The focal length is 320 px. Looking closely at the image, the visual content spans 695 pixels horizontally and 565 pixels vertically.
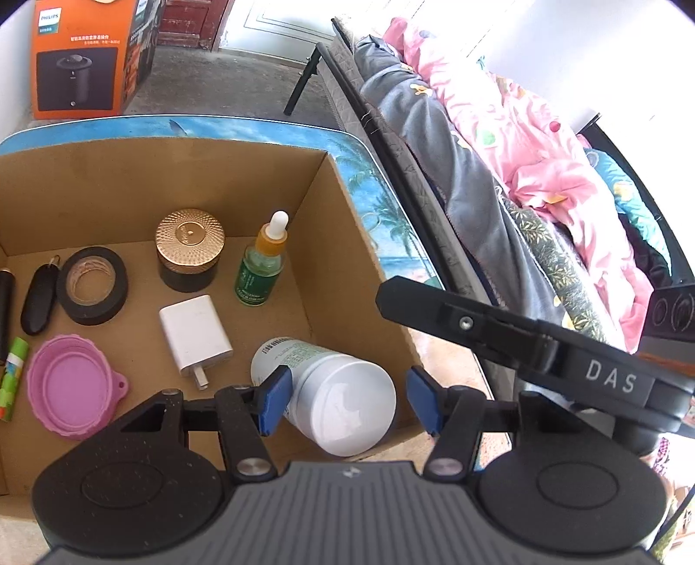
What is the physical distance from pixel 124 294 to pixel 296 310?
0.519 feet

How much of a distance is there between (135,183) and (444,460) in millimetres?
261

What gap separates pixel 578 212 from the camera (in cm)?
50.2

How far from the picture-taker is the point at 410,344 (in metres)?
0.19

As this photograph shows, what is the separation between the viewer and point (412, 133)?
0.58 metres

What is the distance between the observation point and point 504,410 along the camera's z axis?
3.50 inches

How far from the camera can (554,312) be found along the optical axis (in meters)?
0.40

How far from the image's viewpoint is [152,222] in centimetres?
24.0

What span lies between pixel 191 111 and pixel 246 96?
1.022 ft

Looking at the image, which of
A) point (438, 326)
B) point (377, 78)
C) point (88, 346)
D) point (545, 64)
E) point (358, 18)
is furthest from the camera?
point (545, 64)

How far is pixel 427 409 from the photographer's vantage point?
0.355 ft

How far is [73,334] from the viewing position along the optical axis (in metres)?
0.17

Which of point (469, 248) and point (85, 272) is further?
point (469, 248)

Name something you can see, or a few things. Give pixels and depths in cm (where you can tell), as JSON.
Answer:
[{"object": "gold-lidded jar", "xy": [190, 252], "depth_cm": 22.6}, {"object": "green dropper bottle", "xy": [260, 265], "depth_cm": 23.7}, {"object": "black tape roll", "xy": [93, 285], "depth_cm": 20.7}, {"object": "cardboard box", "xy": [334, 204], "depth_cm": 24.7}, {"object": "black key fob", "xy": [39, 299]}, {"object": "pink lid", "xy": [72, 386]}]

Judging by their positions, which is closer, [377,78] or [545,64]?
[377,78]

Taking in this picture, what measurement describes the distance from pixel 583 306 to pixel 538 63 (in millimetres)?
2468

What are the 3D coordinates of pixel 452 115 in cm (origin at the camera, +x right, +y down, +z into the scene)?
(24.2, -43.1, 65.4)

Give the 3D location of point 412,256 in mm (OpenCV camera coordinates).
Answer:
(83, -55, 422)
